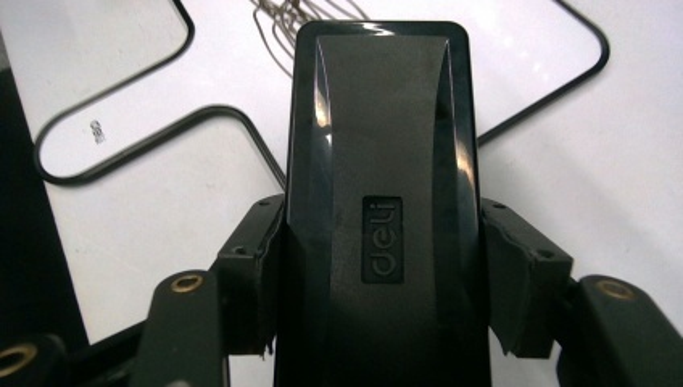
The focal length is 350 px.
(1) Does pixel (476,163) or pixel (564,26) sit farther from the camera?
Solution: pixel (564,26)
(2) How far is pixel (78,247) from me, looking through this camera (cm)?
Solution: 14.9
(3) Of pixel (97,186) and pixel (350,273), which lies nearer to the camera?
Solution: pixel (350,273)
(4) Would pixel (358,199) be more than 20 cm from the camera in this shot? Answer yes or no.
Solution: No.
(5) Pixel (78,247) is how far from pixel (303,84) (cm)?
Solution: 13.1
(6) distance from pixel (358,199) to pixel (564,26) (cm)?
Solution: 15.7
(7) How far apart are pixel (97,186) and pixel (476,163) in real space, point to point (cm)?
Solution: 16.1
